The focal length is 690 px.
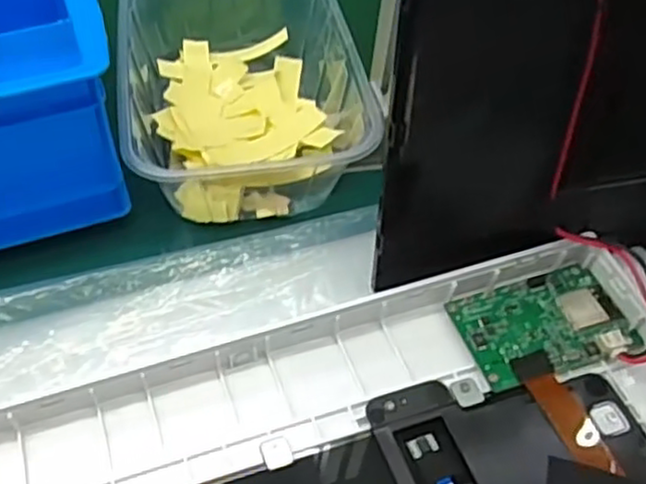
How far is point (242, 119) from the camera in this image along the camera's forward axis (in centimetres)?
35.7

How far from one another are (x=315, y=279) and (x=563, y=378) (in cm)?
10.0

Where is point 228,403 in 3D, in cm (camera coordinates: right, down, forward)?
(-3.6, 6.1, 26.2)

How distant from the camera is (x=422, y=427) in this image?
261mm

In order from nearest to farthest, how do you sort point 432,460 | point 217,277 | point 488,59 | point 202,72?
point 488,59, point 432,460, point 217,277, point 202,72

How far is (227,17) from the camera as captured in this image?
15.78 inches

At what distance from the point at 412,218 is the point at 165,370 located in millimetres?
108

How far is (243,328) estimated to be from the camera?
0.285 metres

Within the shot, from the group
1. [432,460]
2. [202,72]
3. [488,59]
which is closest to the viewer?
[488,59]

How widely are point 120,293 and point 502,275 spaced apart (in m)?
0.157

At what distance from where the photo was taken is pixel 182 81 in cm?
36.6

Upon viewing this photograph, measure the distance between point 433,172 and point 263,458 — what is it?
118mm

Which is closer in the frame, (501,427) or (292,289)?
(501,427)

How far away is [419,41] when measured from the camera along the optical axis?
0.223 meters

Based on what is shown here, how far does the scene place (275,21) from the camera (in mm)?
404

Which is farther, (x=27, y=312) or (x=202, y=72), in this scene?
(x=202, y=72)

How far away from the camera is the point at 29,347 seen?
26.8cm

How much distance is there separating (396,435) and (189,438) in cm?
7.4

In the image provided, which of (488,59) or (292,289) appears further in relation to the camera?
(292,289)

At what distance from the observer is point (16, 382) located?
0.263 m

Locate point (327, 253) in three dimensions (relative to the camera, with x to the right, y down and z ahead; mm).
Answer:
(1, 5, 303)

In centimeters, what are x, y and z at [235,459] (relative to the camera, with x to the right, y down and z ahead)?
(-3.2, 7.8, 24.9)

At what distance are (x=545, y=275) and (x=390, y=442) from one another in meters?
0.098
